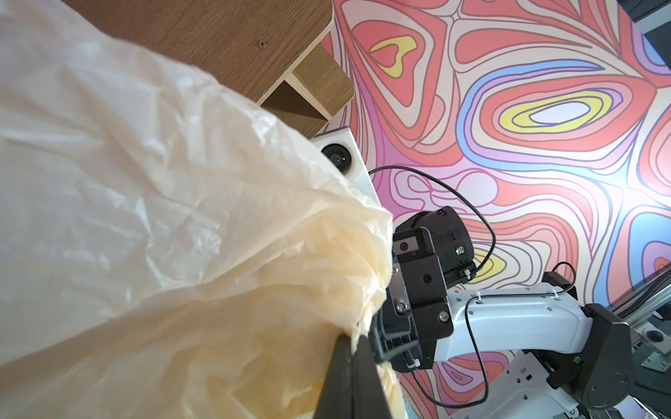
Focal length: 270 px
(1) Depth of point (305, 36) from the viewer, in meters?
Solution: 0.277 m
(2) depth from camera for point (646, 129)
(in meters)
Solution: 0.547 m
(3) Can you tell how far point (564, 164) is from the camera, in meters?
Solution: 0.586 m
